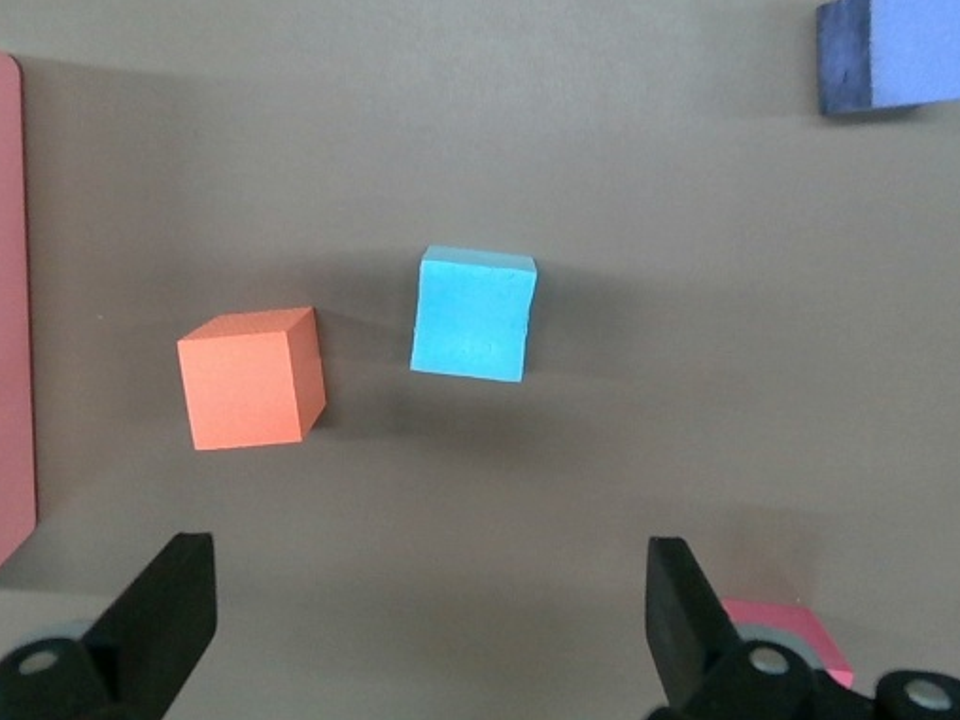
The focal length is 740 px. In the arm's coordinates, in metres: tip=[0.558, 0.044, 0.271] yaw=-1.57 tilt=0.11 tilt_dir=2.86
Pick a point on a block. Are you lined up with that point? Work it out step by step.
Block: at (477, 295)
Where the gripper would land: (473, 314)
Gap right in the picture ≈ 0.002 m
Gap up in the picture ≈ 0.010 m
Picture right, in the arm's axes = (cos(yaw), sin(yaw)) = (cos(-1.57), sin(-1.57)) = (0.001, -1.000)
Picture up, in the arm's axes = (-sin(yaw), cos(yaw)) = (1.000, 0.001)
Move = gap right × picture right + gap up × picture up = 0.002 × (0.001, -1.000) + 0.010 × (1.000, 0.001) = (0.010, -0.002) m
New position = tip + move = (0.558, 0.044) + (0.010, -0.002) = (0.568, 0.042) m
Length of the move = √(0.010² + (-0.002)²) = 0.010 m
Lined up (within 0.02 m)? 0.010 < 0.02, so yes
